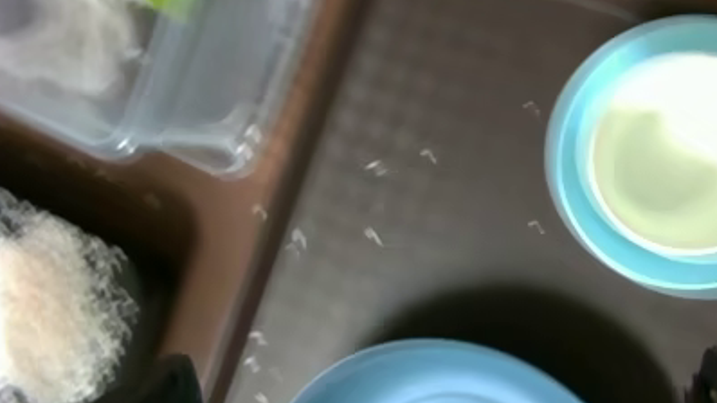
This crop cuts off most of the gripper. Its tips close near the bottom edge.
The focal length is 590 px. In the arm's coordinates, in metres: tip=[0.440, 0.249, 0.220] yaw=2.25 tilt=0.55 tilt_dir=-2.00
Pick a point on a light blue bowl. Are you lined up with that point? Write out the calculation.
Light blue bowl: at (575, 207)
Going straight down, the gripper lands at: (549, 276)
Offset right in the image ≈ 0.015 m
Offset up in the image ≈ 0.036 m
Image right, in the arm's axes = (cos(yaw), sin(yaw)) = (cos(2.25), sin(2.25)) = (-0.628, 0.778)
Image up, in the arm's axes = (-sin(yaw), cos(yaw)) = (-0.778, -0.628)
Move = offset right × image right + offset up × image up = 0.015 × (-0.628, 0.778) + 0.036 × (-0.778, -0.628) = (-0.037, -0.011) m
Goal = tip + move = (0.440, 0.249) + (-0.037, -0.011) = (0.403, 0.238) m
Length of the move = √((-0.037)² + (-0.011)²) = 0.039 m
Lined up (within 0.02 m)? 0.039 ≥ 0.02, so no
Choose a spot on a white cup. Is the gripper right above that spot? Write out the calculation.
White cup: at (694, 152)
Going straight down, the gripper lands at: (549, 276)
Offset right in the image ≈ 0.073 m
Offset up in the image ≈ 0.065 m
Image right, in the arm's axes = (cos(yaw), sin(yaw)) = (cos(2.25), sin(2.25)) = (-0.628, 0.778)
Image up, in the arm's axes = (-sin(yaw), cos(yaw)) = (-0.778, -0.628)
Move = offset right × image right + offset up × image up = 0.073 × (-0.628, 0.778) + 0.065 × (-0.778, -0.628) = (-0.096, 0.016) m
Goal = tip + move = (0.440, 0.249) + (-0.096, 0.016) = (0.344, 0.265) m
Length of the move = √((-0.096)² + 0.016²) = 0.097 m
Lined up (within 0.02 m)? 0.097 ≥ 0.02, so no
